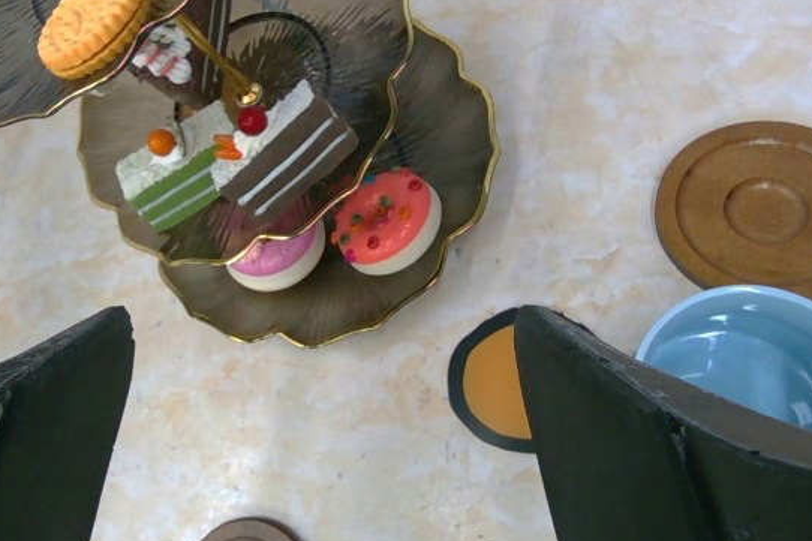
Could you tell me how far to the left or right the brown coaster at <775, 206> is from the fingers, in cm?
Right: 24.3 cm.

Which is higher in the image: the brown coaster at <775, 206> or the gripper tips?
The brown coaster at <775, 206>.

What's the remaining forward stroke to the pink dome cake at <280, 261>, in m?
0.166 m.

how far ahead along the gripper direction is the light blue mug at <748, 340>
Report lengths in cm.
8.2 cm.

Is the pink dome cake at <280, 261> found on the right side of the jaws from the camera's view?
No.

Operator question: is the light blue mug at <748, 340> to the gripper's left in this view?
No.

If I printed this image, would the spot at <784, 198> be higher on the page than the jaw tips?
Yes.

